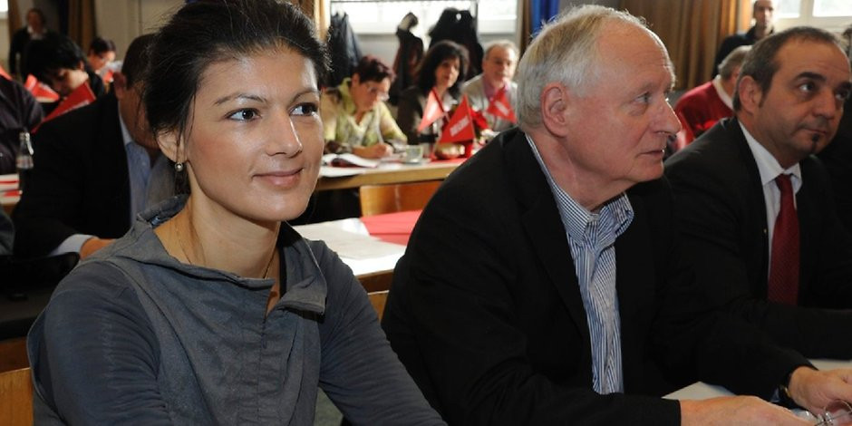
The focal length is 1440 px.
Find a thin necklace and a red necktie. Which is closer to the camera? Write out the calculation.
Thin necklace: at (190, 261), depth ≈ 216.2 cm
Red necktie: at (785, 248), depth ≈ 299.1 cm
Depths: 216.2 < 299.1
Closer to the camera: thin necklace
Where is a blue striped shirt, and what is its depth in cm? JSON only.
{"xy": [595, 275], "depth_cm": 254.7}
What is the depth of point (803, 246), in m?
3.032
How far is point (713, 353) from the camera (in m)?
2.577
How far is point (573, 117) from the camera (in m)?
2.511
